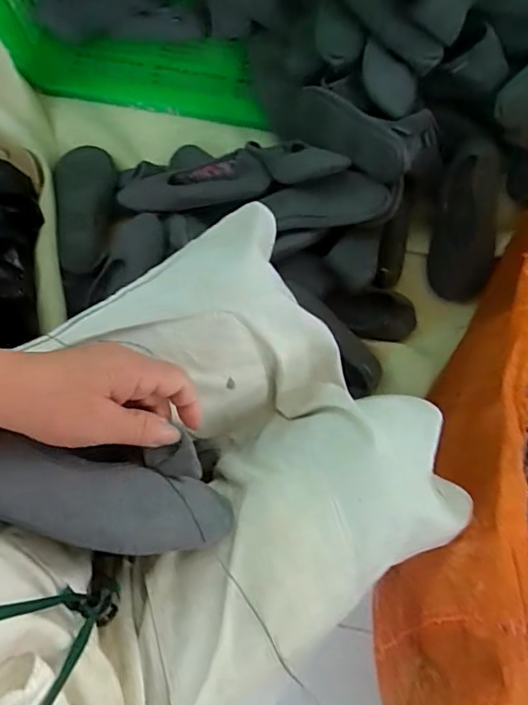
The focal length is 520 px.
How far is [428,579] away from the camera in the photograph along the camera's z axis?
53.7 centimetres

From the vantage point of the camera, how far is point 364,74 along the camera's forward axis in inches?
29.73

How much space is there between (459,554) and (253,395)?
25.9cm

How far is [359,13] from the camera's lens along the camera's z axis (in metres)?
0.785

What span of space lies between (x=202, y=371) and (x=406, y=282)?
0.558 metres

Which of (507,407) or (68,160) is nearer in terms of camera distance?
(507,407)

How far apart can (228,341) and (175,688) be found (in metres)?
0.240

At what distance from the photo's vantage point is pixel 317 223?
2.439ft

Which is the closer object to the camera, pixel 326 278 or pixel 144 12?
pixel 326 278

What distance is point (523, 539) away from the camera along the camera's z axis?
1.414ft

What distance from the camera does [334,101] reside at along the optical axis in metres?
0.791

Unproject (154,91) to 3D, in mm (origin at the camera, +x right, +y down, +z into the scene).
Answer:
(-204, -487, 967)

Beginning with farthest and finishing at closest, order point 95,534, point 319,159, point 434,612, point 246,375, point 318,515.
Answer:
1. point 319,159
2. point 434,612
3. point 246,375
4. point 318,515
5. point 95,534

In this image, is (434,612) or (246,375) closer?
(246,375)

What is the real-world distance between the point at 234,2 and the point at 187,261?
0.739m

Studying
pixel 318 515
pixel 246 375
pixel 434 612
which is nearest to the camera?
pixel 318 515

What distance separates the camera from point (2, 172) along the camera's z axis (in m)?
0.745

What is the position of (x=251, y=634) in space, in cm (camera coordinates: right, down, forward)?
(-0.8, 19.0, 35.0)

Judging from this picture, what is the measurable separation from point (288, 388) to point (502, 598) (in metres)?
0.254

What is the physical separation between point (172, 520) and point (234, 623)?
0.283 ft

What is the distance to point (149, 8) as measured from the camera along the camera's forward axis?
937 millimetres

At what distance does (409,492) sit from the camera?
389 mm

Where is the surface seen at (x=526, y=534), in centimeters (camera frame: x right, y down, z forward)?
(21.7, 15.1, 43.0)
